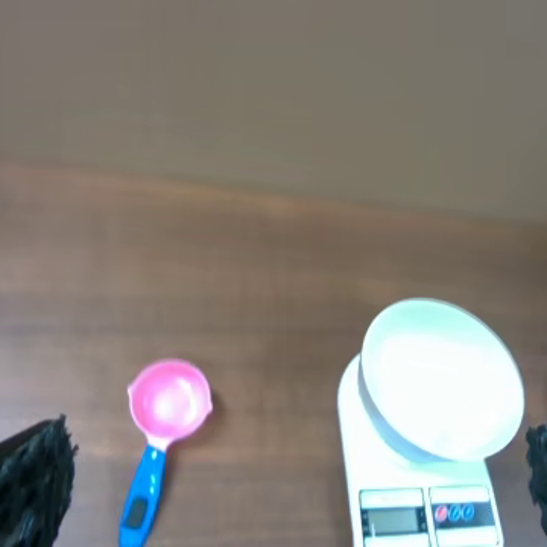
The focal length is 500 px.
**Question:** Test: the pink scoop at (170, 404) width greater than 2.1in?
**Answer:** Yes.

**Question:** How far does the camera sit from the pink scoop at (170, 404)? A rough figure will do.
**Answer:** Roughly 20in.

